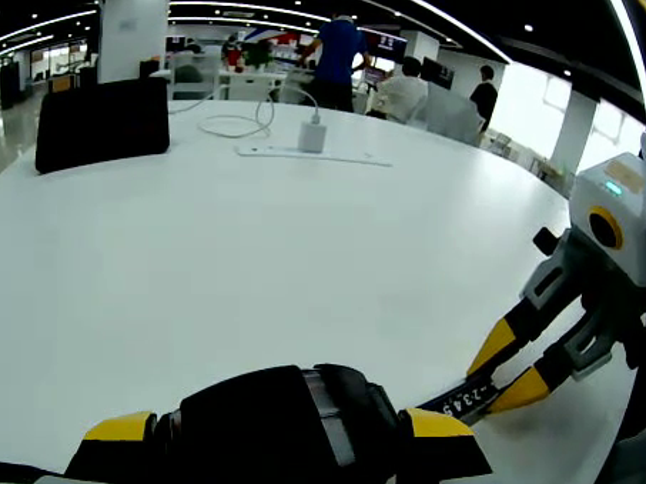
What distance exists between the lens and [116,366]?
0.447 feet

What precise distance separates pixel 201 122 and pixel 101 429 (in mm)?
679

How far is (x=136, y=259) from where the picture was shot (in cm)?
21.4

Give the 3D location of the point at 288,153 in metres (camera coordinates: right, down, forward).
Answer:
(-0.056, -0.150, 0.498)

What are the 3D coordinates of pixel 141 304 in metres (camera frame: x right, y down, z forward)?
(-0.124, 0.042, 0.179)

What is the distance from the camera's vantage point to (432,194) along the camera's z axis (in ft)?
1.633

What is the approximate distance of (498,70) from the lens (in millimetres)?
4685

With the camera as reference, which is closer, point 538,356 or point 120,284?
point 120,284

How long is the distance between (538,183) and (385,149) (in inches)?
39.47

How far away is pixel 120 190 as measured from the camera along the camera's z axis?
0.983 ft

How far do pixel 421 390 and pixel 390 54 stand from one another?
4.019m

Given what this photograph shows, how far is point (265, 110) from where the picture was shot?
822 millimetres

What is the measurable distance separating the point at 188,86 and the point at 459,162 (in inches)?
104.69

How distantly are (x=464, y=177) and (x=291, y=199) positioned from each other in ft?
1.718

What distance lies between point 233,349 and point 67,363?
0.357ft

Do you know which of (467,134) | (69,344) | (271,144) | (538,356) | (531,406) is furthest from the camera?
(467,134)

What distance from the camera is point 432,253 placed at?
32.5cm

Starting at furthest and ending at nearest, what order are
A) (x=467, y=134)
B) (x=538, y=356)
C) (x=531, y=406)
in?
(x=467, y=134) → (x=538, y=356) → (x=531, y=406)

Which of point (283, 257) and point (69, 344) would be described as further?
point (283, 257)

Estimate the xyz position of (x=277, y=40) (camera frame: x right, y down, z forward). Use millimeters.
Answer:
(-817, -4212, 5281)

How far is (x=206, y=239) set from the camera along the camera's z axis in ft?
0.840

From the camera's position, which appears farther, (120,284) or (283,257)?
(283,257)

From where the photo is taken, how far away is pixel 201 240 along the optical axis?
0.253m
